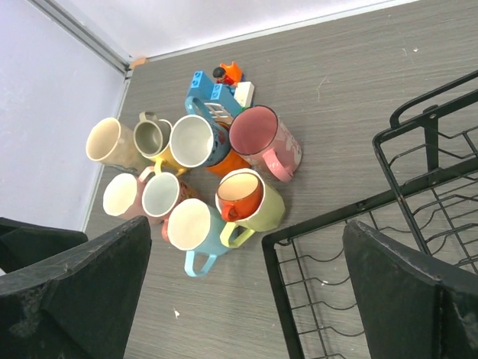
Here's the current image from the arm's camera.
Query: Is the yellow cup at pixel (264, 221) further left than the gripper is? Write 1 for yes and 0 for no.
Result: 0
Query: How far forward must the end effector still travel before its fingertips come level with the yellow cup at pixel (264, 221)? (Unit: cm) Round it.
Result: 20 cm.
